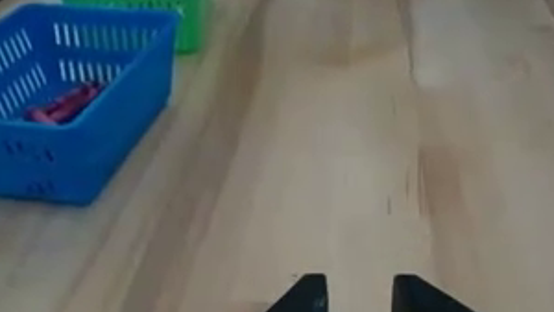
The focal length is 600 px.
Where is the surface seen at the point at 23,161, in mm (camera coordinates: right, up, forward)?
(-127, -3, 309)

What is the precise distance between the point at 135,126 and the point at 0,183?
82 mm

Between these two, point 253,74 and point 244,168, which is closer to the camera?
point 244,168

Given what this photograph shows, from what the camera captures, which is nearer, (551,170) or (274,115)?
(551,170)

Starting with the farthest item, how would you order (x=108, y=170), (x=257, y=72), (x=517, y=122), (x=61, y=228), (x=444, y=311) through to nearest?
(x=257, y=72) → (x=517, y=122) → (x=108, y=170) → (x=61, y=228) → (x=444, y=311)

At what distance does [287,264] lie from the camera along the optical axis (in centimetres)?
28.3

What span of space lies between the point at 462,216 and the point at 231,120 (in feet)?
0.544

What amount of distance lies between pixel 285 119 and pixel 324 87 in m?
0.051

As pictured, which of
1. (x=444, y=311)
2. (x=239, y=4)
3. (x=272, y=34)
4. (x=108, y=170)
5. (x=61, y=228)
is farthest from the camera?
(x=239, y=4)

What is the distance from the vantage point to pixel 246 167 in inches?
13.96

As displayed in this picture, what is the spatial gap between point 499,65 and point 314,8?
0.191 meters

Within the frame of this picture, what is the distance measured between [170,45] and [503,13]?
32.1cm

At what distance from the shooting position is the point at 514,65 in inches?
18.07

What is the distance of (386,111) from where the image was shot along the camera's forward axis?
40.3 centimetres

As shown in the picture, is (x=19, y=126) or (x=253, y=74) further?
(x=253, y=74)

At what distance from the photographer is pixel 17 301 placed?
10.67 inches

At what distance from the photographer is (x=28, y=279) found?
282mm

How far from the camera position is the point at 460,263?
0.279 meters

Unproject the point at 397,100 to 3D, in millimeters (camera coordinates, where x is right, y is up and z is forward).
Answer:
(84, 38, 415)

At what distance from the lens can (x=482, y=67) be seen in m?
0.457

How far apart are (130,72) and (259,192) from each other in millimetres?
97

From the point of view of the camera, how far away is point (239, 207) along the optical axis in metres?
0.322

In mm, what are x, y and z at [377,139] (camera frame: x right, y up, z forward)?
(63, 10, 374)
